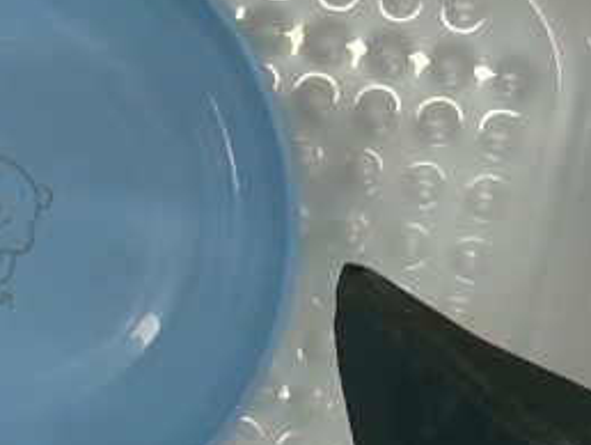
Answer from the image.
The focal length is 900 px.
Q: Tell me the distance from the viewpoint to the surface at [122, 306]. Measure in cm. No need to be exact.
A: about 27 cm
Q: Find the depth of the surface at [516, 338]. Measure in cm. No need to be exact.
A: about 28 cm
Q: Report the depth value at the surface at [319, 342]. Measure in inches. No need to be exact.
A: about 11 in
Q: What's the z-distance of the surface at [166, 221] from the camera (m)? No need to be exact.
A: about 0.27 m
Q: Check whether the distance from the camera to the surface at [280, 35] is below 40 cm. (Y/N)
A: Y
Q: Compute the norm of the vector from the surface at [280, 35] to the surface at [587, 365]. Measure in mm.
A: about 132 mm
